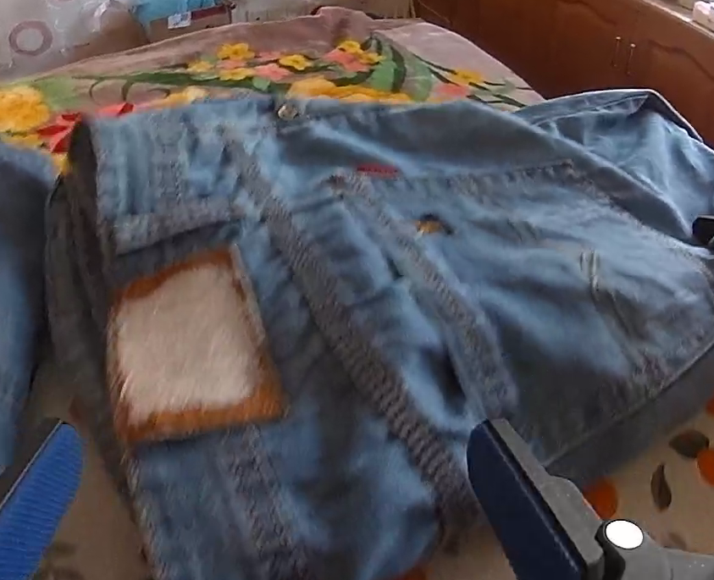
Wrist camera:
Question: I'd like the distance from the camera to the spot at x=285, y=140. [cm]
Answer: 23.8 centimetres

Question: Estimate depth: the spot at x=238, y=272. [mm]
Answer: 181 millimetres

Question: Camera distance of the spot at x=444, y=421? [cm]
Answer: 15.3 centimetres

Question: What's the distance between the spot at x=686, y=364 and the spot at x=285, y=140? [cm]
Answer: 20.3 centimetres

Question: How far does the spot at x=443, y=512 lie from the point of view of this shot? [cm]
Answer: 14.0 centimetres

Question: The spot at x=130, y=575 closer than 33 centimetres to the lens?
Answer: Yes

